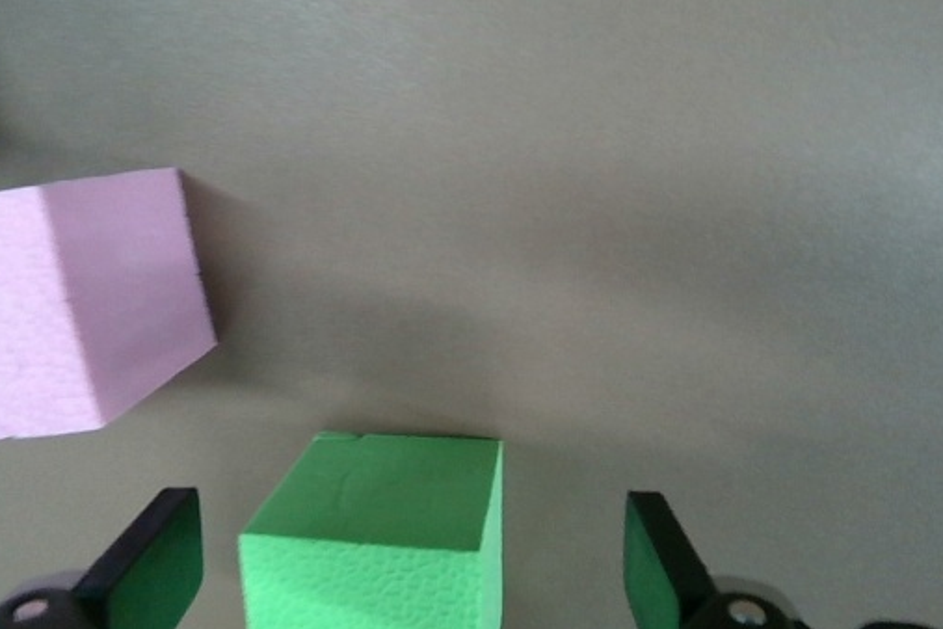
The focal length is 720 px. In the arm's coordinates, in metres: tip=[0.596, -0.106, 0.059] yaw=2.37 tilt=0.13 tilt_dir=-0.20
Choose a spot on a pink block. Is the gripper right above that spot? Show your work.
Pink block: at (34, 307)
Spot straight below the gripper: (448, 423)
Error right in the image ≈ -0.088 m
Error up in the image ≈ 0.052 m
Image right, in the arm's axes = (cos(yaw), sin(yaw)) = (cos(2.37), sin(2.37)) = (-0.717, 0.697)
Image up, in the arm's axes = (-sin(yaw), cos(yaw)) = (-0.697, -0.717)
Move = error right · image right + error up · image up = -0.088 · (-0.717, 0.697) + 0.052 · (-0.697, -0.717) = (0.027, -0.099) m
Goal = tip + move = (0.596, -0.106) + (0.027, -0.099) = (0.623, -0.205) m
Length of the move = √(0.027² + (-0.099)²) = 0.103 m
Lined up (within 0.02 m)? 0.103 ≥ 0.02, so no
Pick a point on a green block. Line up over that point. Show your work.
Green block: at (380, 568)
Spot straight below the gripper: (448, 423)
Error right in the image ≈ -0.009 m
Error up in the image ≈ -0.012 m
Image right, in the arm's axes = (cos(yaw), sin(yaw)) = (cos(2.37), sin(2.37)) = (-0.717, 0.697)
Image up, in the arm's axes = (-sin(yaw), cos(yaw)) = (-0.697, -0.717)
Move = error right · image right + error up · image up = -0.009 · (-0.717, 0.697) + (-0.012) · (-0.697, -0.717) = (0.015, 0.002) m
Goal = tip + move = (0.596, -0.106) + (0.015, 0.002) = (0.611, -0.104) m
Length of the move = √(0.015² + 0.002²) = 0.015 m
Lined up before moving (within 0.02 m)? 0.015 < 0.02, so yes
